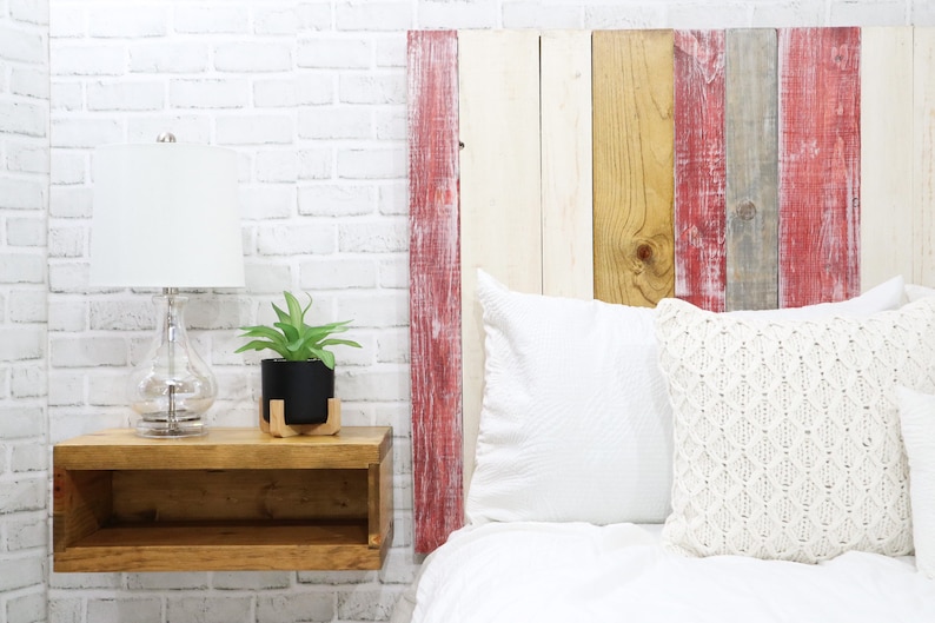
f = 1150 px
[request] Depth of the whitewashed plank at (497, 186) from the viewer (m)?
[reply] 2.017 m
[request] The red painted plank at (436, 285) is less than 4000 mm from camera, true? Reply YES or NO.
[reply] YES
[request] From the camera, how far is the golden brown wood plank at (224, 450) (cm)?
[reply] 186.9 cm
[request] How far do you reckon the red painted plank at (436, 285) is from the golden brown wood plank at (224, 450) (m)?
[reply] 0.460 m
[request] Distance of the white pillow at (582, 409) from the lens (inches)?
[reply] 70.5 in
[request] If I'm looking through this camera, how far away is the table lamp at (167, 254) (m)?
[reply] 1.858 m
